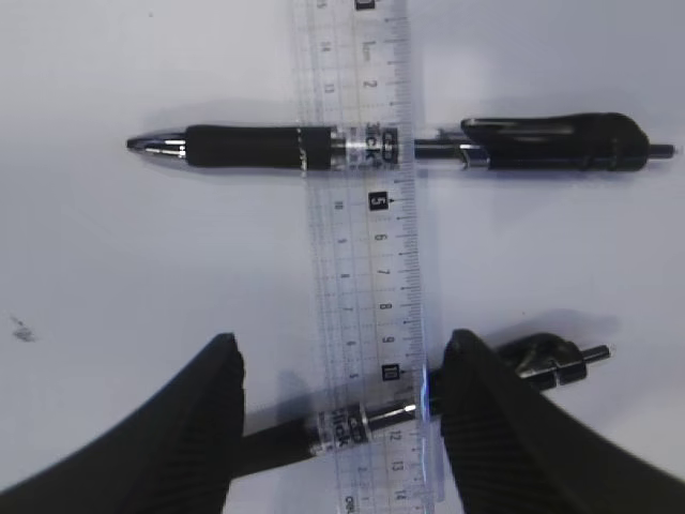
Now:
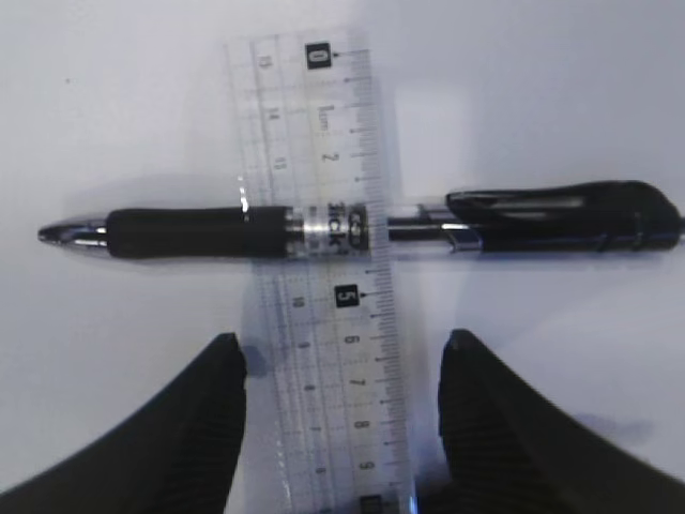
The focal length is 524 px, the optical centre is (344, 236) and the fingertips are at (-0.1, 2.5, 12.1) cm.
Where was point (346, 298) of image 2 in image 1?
[377, 203]
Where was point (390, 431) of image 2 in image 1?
[408, 312]
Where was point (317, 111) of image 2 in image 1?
[361, 45]
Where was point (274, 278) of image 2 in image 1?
[320, 185]
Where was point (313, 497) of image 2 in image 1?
[344, 364]
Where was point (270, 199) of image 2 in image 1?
[319, 118]
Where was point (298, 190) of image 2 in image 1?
[342, 111]
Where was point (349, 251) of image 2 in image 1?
[382, 164]
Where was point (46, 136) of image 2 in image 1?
[131, 62]
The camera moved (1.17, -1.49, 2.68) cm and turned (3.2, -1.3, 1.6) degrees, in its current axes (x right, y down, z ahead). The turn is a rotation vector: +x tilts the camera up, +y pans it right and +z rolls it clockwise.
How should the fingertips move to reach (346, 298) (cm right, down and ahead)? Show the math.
Match in image 1: (377, 203)
Lens distortion: small
Corrected for the turn = (377, 203) rotated by (-3.2, 1.3, -1.6) degrees = (388, 231)
Disparity in y = 231 - 298 = -67 px
Pixels from centre = 231 - 236 = -5 px
Depth = (focal length * move down - pixels from centre * move ahead) / disparity = (524 * (-1.49) - (-5) * 2.68) / (-67) = (-780.76 - (-13.4)) / (-67) = -767.36 / (-67) = 11.5 cm
Right of the camera = (x - centre x) * depth / focal length = (346 - 344) * 11.5 / 524 = 0.0 cm
Down from the camera = (y - centre y) * depth / focal length = (298 - 236) * 11.5 / 524 = 1.4 cm
From the fingertips = (right, down, depth) - fingertips = (0.0, 1.4, 11.5) - (-0.1, 2.5, 12.1) = (0.1, -1.1, -0.6) cm
If I closed now, would that point be between the fingertips? maybe
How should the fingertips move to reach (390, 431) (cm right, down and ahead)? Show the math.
Match in image 1: (408, 312)
Lens distortion: small
Corrected for the turn = (408, 312) rotated by (-3.2, 1.3, -1.6) degrees = (423, 340)
Disparity in y = 340 - 431 = -91 px
Pixels from centre = 340 - 236 = 104 px
Depth = (focal length * move down - pixels from centre * move ahead) / disparity = (524 * (-1.49) - 104 * 2.68) / (-91) = (-780.76 - 278.72) / (-91) = -1059.48 / (-91) = 11.6 cm
Right of the camera = (x - centre x) * depth / focal length = (390 - 344) * 11.6 / 524 = 1.0 cm
Down from the camera = (y - centre y) * depth / focal length = (431 - 236) * 11.6 / 524 = 4.3 cm
From the fingertips = (right, down, depth) - fingertips = (1.0, 4.3, 11.6) - (-0.1, 2.5, 12.1) = (1.1, 1.8, -0.5) cm
If I closed now, would that point be between the fingertips? maybe
